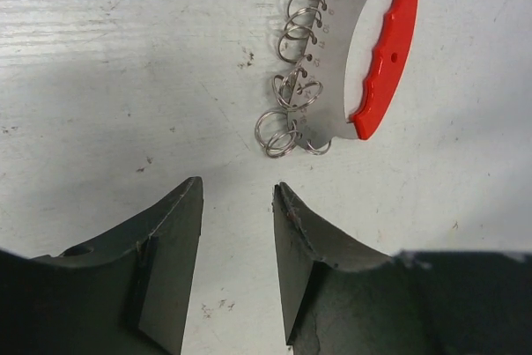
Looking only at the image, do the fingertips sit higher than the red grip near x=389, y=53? no
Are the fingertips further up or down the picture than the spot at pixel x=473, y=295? up
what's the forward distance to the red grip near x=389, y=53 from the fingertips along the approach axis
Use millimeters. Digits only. 116
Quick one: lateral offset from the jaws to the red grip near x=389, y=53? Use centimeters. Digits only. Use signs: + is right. 9.8
